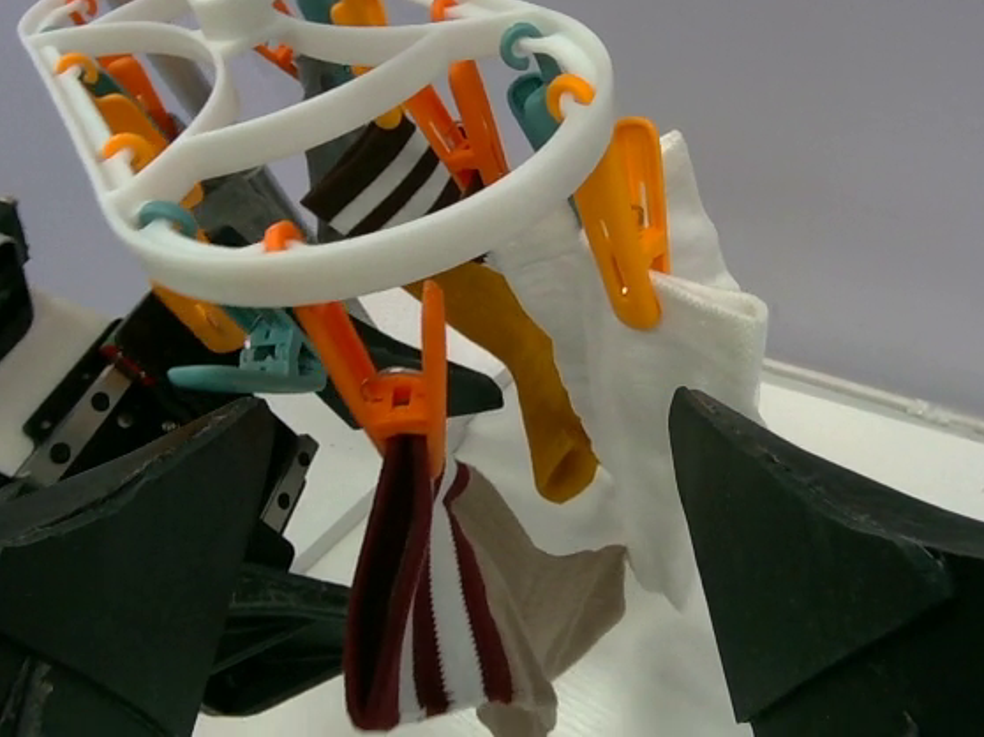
Making a two-panel strip of the orange clip near (628,244) and the sock near (464,614) arranged as they are in the photo, which panel goes on the right, the orange clip near (628,244) or the sock near (464,614)?
Answer:
The orange clip
Suppose the robot picks up the sock near (464,614), then the orange clip near (628,244). Which way does its hand move between the picks, right or left?
Answer:
Right
In a top-to-bottom list of what's in the photo, would the orange clip near (628,244) be placed ahead of the sock near (464,614)?
Answer:
Yes
